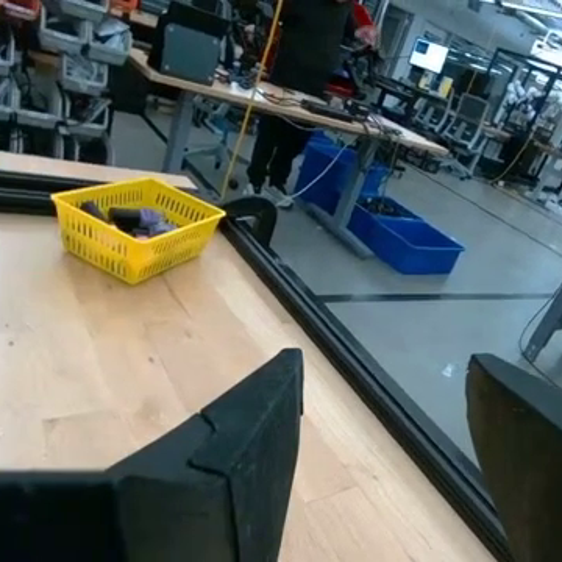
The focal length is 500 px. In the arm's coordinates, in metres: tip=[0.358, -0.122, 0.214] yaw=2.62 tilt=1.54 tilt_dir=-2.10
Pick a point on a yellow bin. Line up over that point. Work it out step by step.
Yellow bin: at (133, 258)
Where the gripper would land: below the picture
Offset right in the picture ~ -0.161 m
Offset up in the picture ~ 0.354 m
Picture right, in the arm's axes = (cos(yaw), sin(yaw)) = (cos(2.62), sin(2.62)) = (-0.867, 0.498)
Picture up, in the arm's axes = (-sin(yaw), cos(yaw)) = (-0.498, -0.867)
Move = offset right * picture right + offset up * picture up = -0.161 * (-0.867, 0.498) + 0.354 * (-0.498, -0.867) = (-0.037, -0.387) m
Target = tip + move = (0.358, -0.122) + (-0.037, -0.387) = (0.321, -0.509) m
Length of the move = sqrt((-0.037)**2 + (-0.387)**2) = 0.389 m
Lined up before the move (within 0.02 m)? 0.389 >= 0.02, so no
